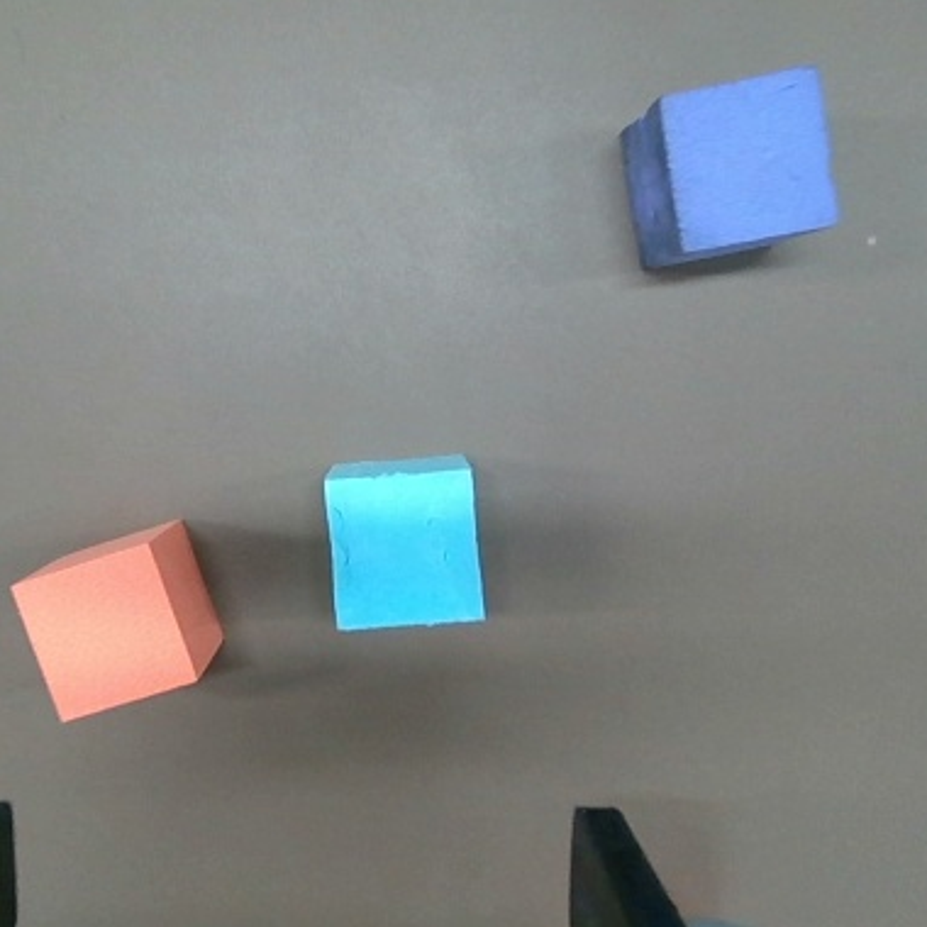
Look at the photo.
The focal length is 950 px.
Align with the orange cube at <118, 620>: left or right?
left
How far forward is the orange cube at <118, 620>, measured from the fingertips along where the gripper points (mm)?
209 millimetres
